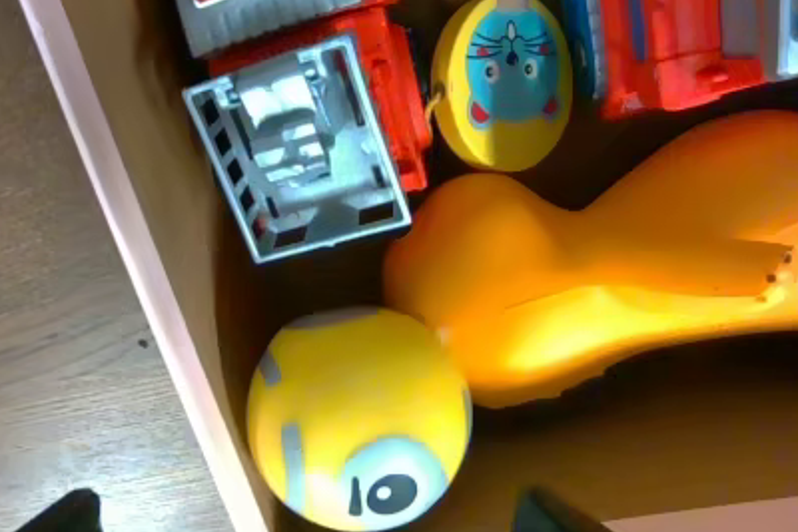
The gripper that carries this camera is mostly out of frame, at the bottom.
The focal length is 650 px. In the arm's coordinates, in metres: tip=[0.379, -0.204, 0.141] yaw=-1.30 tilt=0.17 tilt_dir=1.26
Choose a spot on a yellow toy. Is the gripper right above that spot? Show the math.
Yellow toy: at (360, 409)
Spot straight below the gripper: (356, 302)
Gap right in the image ≈ 0.004 m
Gap up in the image ≈ -0.020 m
Image right, in the arm's axes = (cos(yaw), sin(yaw)) = (cos(-1.30), sin(-1.30)) = (0.267, -0.964)
Image up, in the arm's axes = (-sin(yaw), cos(yaw)) = (0.964, 0.267)
Move = gap right × image right + gap up × image up = 0.004 × (0.267, -0.964) + (-0.020) × (0.964, 0.267) = (-0.018, -0.009) m
Target = tip + move = (0.379, -0.204) + (-0.018, -0.009) = (0.361, -0.213) m
Distance to move = √((-0.018)² + (-0.009)²) = 0.02012 m
Lined up (within 0.02 m)? 0.02012 ≥ 0.02, so no
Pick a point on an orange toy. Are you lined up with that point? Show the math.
Orange toy: at (749, 238)
Spot straight below the gripper: (356, 302)
Gap right in the image ≈ 0.093 m
Gap up in the image ≈ 0.024 m
Image right, in the arm's axes = (cos(yaw), sin(yaw)) = (cos(-1.30), sin(-1.30)) = (0.267, -0.964)
Image up, in the arm's axes = (-sin(yaw), cos(yaw)) = (0.964, 0.267)
Move = gap right × image right + gap up × image up = 0.093 × (0.267, -0.964) + 0.024 × (0.964, 0.267) = (0.048, -0.083) m
Target = tip + move = (0.379, -0.204) + (0.048, -0.083) = (0.427, -0.287) m
Distance to move = √(0.048² + (-0.083)²) = 0.096 m
Lined up (within 0.02 m)? 0.096 ≥ 0.02, so no
